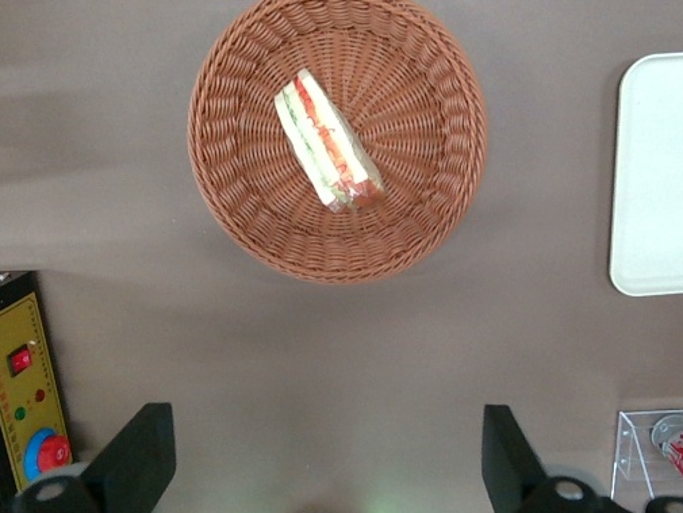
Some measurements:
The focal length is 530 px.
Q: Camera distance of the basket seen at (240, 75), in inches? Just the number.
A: 20.7
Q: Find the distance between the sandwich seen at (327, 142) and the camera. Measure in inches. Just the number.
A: 18.4
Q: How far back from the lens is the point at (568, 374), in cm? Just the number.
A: 63.1
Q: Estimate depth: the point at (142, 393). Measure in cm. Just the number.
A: 66.9
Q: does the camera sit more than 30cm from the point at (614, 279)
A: yes
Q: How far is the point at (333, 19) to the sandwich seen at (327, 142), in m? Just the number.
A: 0.135
